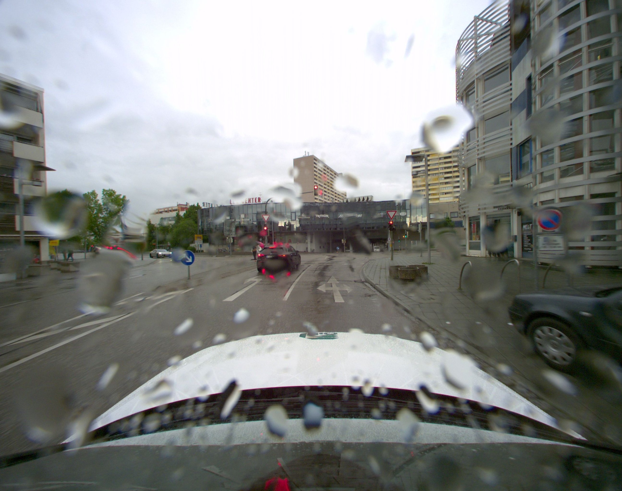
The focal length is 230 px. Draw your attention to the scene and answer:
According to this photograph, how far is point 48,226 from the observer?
63.1 feet

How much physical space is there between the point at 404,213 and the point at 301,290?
5515cm

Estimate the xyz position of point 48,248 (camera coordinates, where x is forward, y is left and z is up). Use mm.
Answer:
(19201, 22036, -377)

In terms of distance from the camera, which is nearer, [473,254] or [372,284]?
[372,284]

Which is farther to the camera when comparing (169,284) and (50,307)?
(169,284)

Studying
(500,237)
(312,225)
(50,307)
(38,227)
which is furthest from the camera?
(312,225)

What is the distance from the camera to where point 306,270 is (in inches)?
495

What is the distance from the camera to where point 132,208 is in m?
31.0

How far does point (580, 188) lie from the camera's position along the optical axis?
8.15 m

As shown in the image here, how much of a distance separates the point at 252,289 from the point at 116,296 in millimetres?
3826

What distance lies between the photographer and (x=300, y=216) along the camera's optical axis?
57461 mm

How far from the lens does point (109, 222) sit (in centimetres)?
2840

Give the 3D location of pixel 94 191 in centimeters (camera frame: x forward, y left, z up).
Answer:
(2955, 2804, 665)

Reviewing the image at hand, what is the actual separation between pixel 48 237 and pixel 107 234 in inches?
421

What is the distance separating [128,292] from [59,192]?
4560 cm

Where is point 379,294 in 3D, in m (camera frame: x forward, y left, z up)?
(7.15, -1.96, -1.52)

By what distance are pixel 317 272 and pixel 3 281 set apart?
15420 millimetres

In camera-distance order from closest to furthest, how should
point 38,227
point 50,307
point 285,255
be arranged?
point 50,307
point 285,255
point 38,227

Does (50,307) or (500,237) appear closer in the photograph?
(500,237)

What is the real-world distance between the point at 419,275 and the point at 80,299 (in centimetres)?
1112

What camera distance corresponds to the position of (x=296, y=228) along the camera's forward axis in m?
57.5

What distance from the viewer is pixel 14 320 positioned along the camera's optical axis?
16.0ft

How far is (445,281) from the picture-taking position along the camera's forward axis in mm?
8010
